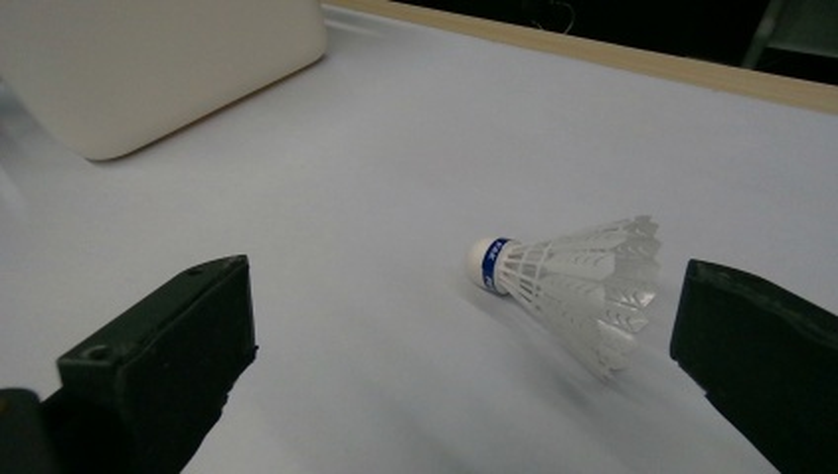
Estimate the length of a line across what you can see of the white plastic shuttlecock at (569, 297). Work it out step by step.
True span ≈ 5.1 cm
Opposite edges: (561, 238), (579, 361)
Span in pixels = √((579 − 561)² + (361 − 238)²) = 124 px
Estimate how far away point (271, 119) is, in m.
0.35
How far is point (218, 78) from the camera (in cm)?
34.7
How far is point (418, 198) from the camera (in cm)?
26.6
